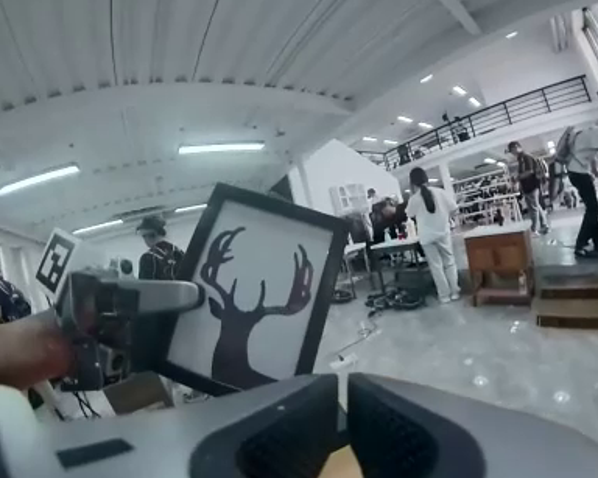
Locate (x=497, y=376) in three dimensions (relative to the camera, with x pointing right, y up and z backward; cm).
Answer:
(118.9, -84.3, -97.2)

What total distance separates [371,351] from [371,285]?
1838 millimetres

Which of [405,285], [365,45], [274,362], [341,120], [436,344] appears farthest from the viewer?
[341,120]

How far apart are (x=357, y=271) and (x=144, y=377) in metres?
3.43

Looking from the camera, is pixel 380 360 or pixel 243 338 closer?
pixel 243 338

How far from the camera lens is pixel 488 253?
1.74 meters

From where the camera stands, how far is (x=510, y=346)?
1151 millimetres

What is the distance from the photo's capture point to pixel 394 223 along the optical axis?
3.20 metres

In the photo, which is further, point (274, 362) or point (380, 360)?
point (380, 360)

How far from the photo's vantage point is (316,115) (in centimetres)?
341.4

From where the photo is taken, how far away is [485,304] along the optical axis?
1872 millimetres

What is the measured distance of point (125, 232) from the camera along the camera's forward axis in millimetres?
5251

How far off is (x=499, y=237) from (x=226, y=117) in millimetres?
3425

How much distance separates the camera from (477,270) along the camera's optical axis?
186.9 centimetres

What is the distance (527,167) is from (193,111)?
4783 mm

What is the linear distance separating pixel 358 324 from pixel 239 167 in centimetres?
395.6

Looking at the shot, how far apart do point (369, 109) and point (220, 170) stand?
3.14 meters

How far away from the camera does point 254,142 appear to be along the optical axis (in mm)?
3243

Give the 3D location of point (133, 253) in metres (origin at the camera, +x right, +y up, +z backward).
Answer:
(-4.013, -0.276, -5.245)

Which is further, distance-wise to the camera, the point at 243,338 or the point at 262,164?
the point at 262,164

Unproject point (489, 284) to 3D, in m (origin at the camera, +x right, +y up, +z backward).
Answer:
(2.064, -0.475, -2.003)

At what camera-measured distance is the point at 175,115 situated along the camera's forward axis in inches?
101.65

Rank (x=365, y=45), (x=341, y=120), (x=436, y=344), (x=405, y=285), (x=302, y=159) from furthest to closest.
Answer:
1. (x=302, y=159)
2. (x=341, y=120)
3. (x=405, y=285)
4. (x=365, y=45)
5. (x=436, y=344)
